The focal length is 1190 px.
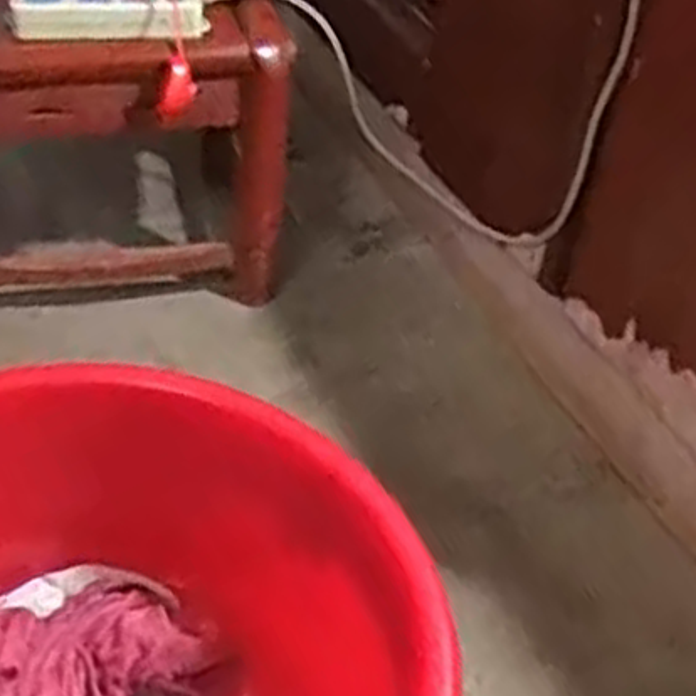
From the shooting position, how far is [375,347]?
4.225 ft

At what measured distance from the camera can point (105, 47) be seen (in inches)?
43.56

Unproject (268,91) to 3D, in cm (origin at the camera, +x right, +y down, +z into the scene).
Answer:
(-8.1, -25.8, 118.5)

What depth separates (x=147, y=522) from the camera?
780 mm

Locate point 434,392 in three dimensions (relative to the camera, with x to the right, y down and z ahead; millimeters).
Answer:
(88, 46, 1251)

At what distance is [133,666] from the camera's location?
2.307 ft

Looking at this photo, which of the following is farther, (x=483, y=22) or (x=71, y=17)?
(x=483, y=22)

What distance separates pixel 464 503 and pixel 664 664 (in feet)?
0.76

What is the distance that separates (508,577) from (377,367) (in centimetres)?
28.4

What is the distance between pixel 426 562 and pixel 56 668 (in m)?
0.25

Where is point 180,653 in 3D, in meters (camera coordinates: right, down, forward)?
(-0.102, 0.184, 0.713)

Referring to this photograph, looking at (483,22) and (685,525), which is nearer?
(685,525)

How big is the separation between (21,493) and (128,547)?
0.284ft

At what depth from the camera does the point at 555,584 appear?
3.532 ft

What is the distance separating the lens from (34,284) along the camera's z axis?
123.3 cm

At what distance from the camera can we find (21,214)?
4.760ft

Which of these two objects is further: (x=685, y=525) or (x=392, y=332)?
(x=392, y=332)

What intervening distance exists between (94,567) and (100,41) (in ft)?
1.84

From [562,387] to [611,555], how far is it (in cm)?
20.7

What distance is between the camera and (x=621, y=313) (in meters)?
1.08

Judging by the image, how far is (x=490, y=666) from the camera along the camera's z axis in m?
0.98
